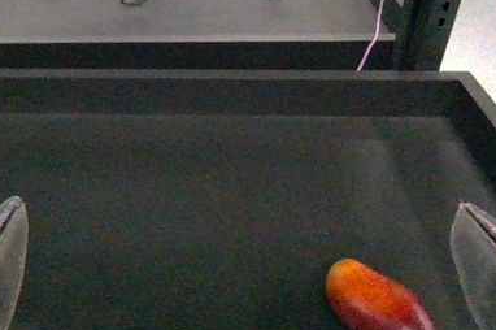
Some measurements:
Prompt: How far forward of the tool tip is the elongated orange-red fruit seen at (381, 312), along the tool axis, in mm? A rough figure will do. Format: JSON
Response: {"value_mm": 243}

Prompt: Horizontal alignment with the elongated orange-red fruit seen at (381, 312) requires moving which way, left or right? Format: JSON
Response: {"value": "right"}

